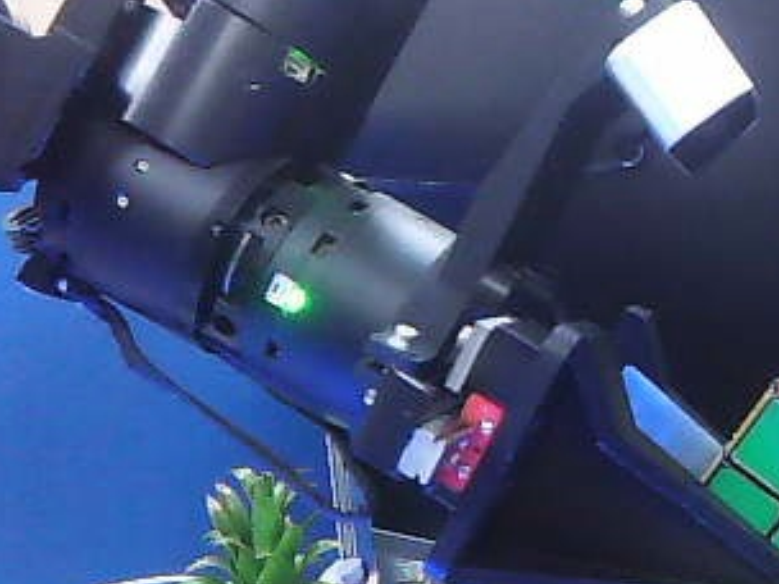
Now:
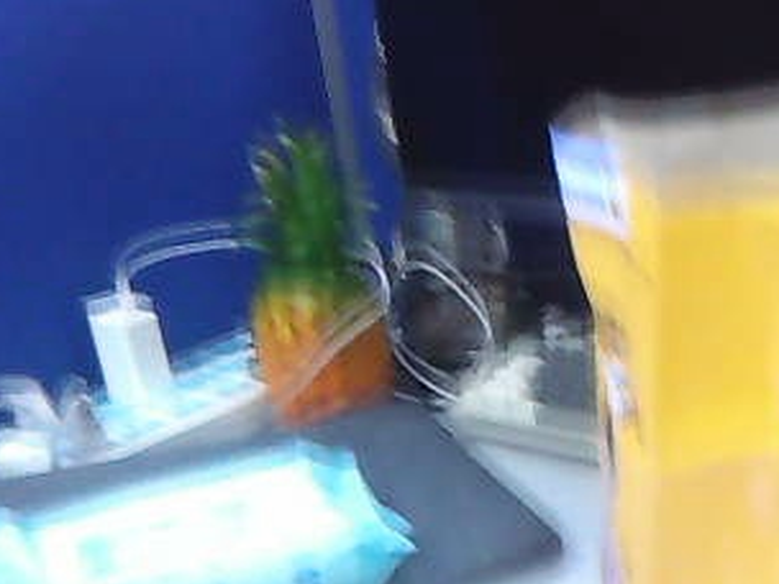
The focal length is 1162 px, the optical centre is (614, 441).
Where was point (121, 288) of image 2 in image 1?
out of view
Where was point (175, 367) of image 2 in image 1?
out of view
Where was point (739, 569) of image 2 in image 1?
out of view
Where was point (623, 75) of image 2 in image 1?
hidden
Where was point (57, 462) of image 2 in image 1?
out of view
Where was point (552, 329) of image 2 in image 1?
out of view
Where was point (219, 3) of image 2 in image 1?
hidden
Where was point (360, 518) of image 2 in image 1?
out of view
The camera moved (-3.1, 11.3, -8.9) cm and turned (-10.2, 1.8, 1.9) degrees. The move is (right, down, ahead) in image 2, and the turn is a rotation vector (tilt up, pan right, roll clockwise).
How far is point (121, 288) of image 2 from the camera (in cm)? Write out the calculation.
Match in image 1: out of view, so can't triangulate
Depth by eye ≈ 92.3 cm
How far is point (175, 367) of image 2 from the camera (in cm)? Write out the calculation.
Match in image 1: out of view, so can't triangulate
Depth by eye ≈ 97.5 cm
